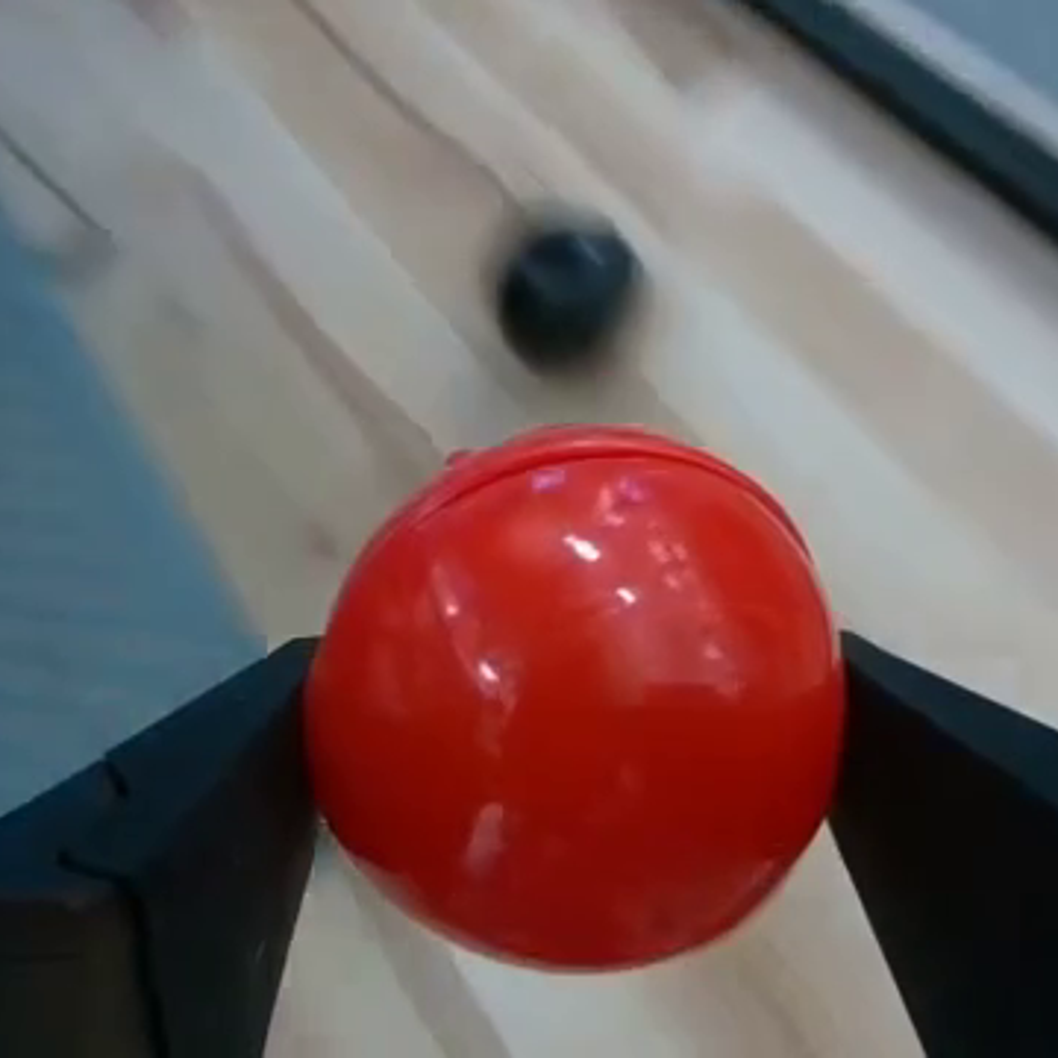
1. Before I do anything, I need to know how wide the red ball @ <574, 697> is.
0.051 m
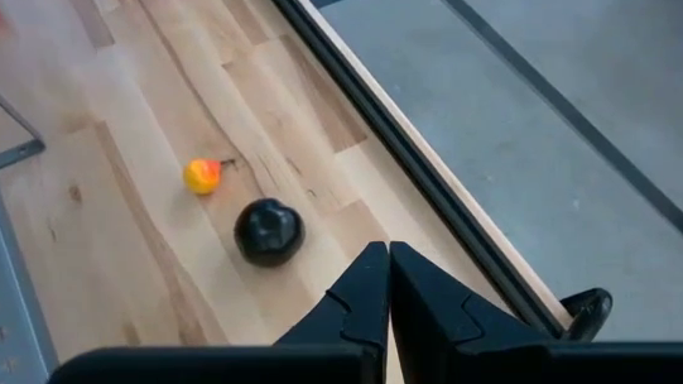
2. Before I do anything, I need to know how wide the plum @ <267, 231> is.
0.056 m
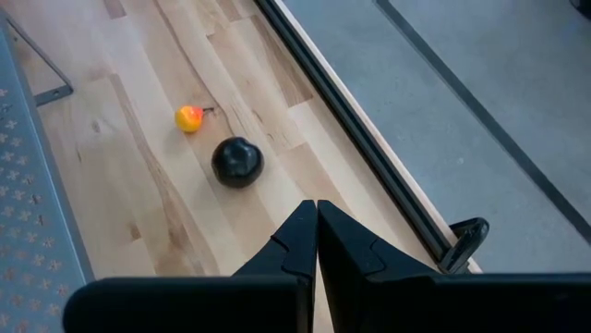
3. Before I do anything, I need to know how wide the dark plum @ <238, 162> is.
0.056 m
